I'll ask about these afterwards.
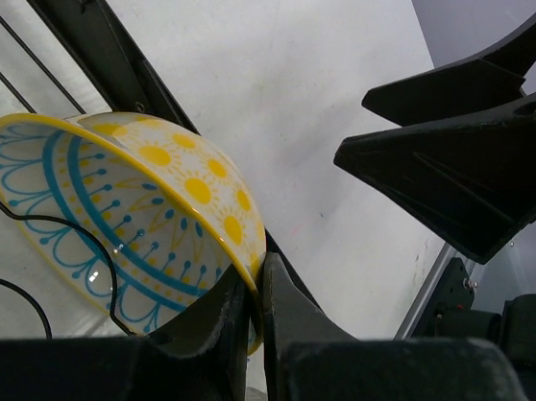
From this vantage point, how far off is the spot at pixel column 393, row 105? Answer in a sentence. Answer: It's 24.4 cm away.
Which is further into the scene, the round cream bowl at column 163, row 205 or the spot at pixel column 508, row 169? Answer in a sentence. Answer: The farther one is the round cream bowl at column 163, row 205.
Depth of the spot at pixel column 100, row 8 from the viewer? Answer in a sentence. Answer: The camera is 13.9 cm from the spot at pixel column 100, row 8.
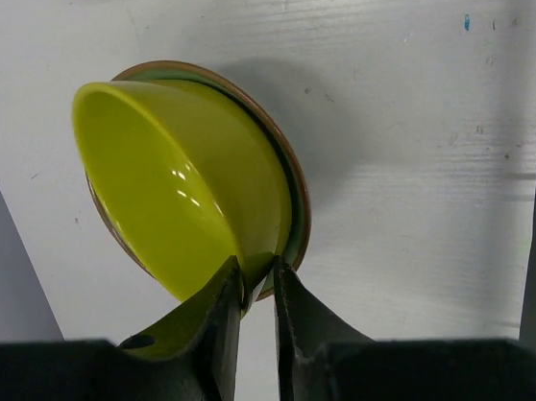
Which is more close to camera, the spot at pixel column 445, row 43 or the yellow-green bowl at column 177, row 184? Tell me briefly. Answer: Looks like the spot at pixel column 445, row 43.
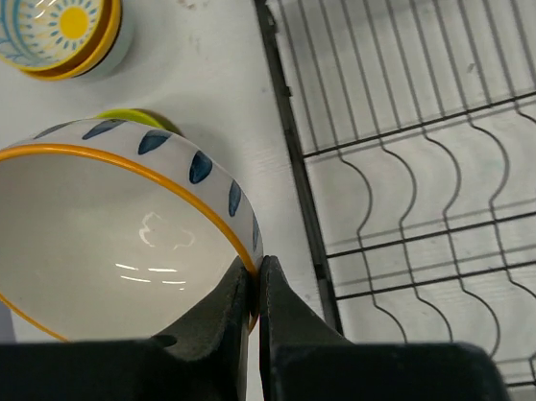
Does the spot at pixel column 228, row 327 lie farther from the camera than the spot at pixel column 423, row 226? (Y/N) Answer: N
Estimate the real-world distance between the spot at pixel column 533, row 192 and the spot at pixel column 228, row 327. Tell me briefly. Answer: Looks like 31.7 cm.
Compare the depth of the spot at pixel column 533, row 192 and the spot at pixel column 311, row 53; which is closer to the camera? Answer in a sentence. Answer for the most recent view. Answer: The spot at pixel column 533, row 192 is nearer.
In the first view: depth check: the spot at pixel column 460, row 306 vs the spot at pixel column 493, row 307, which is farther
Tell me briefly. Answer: Probably the spot at pixel column 493, row 307.
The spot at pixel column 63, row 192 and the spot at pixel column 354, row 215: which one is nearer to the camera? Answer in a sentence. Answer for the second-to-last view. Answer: Pretty sure it's the spot at pixel column 354, row 215.
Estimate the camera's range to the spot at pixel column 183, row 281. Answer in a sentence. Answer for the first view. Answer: It's about 17.4 cm away.
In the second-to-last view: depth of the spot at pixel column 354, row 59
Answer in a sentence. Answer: I'd say 17.8 cm.
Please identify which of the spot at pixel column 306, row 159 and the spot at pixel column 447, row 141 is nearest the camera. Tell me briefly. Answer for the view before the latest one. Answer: The spot at pixel column 447, row 141.
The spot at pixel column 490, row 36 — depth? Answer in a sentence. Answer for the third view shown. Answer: The camera is 30.5 cm from the spot at pixel column 490, row 36.
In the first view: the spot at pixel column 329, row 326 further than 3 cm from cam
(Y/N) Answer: Y
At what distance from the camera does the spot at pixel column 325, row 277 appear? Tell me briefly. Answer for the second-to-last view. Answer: Roughly 23.9 cm.
